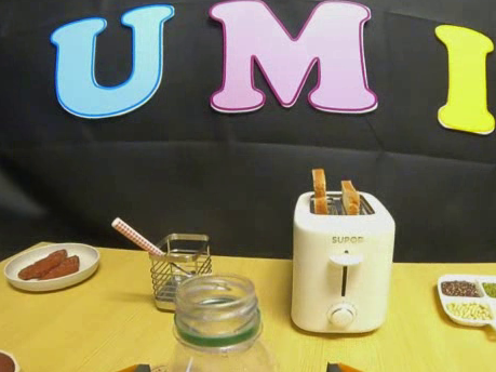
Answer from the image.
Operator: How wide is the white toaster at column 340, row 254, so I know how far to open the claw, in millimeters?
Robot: That'd be about 118 mm.
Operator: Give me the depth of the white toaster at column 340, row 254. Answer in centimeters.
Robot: Maybe 38.6 cm.
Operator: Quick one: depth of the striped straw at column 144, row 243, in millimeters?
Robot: Maybe 460 mm.
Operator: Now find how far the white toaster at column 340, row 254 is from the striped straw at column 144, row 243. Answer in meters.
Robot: Just about 0.254 m.
